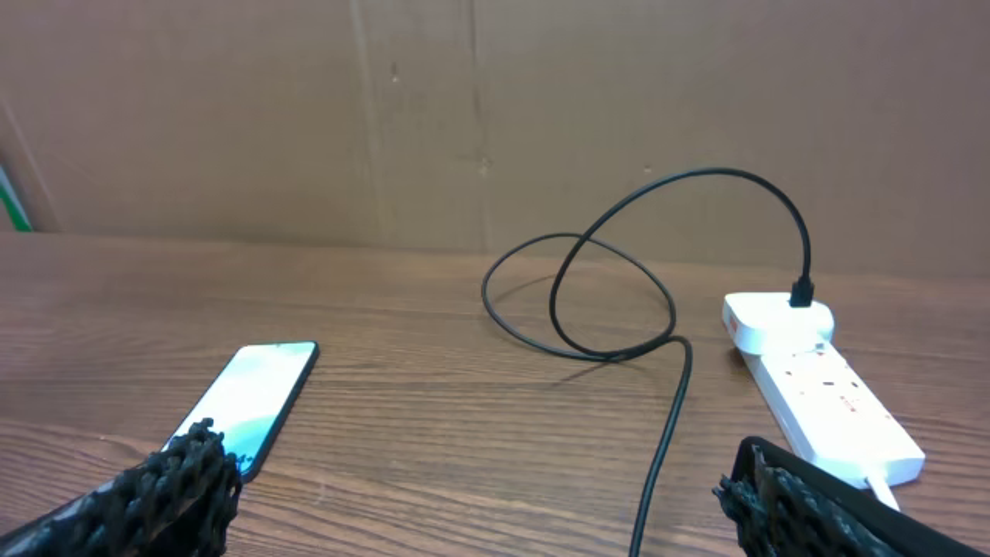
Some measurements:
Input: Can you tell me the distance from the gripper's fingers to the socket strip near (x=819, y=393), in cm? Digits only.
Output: 33.3
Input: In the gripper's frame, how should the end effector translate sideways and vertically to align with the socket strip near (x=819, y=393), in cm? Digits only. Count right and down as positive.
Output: (22.1, 14.1)
